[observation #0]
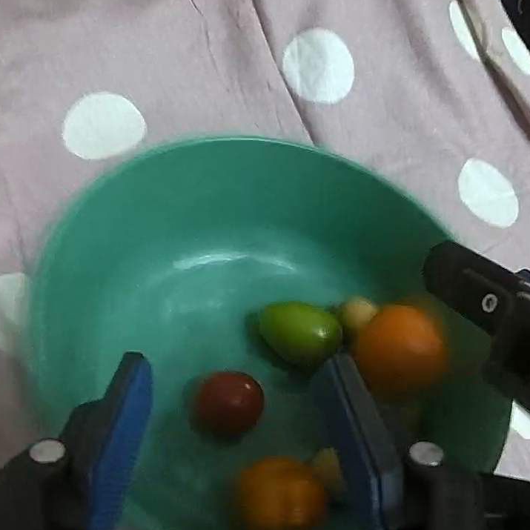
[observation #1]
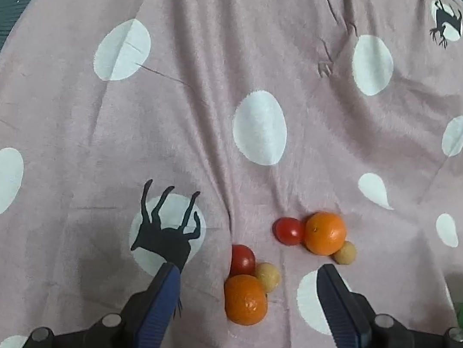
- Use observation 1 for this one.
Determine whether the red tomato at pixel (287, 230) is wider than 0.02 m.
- Yes.
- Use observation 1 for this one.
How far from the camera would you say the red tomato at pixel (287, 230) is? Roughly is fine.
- It's about 0.26 m away.
